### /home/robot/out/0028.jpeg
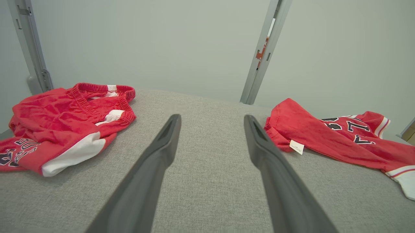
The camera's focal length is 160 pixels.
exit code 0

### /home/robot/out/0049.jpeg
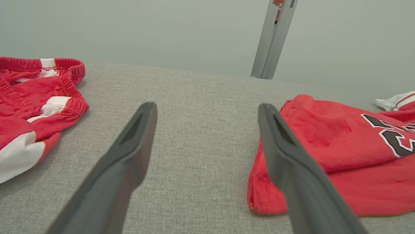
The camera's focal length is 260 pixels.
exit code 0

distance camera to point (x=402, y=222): 25.6 cm.
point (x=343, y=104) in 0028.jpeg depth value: 81.5 cm.
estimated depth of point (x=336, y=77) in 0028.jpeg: 74.7 cm.
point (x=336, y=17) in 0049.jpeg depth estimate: 72.8 cm.
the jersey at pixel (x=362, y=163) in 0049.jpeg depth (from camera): 27.7 cm.
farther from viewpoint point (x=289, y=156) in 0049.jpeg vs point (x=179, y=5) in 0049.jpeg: Point (x=179, y=5) in 0049.jpeg.
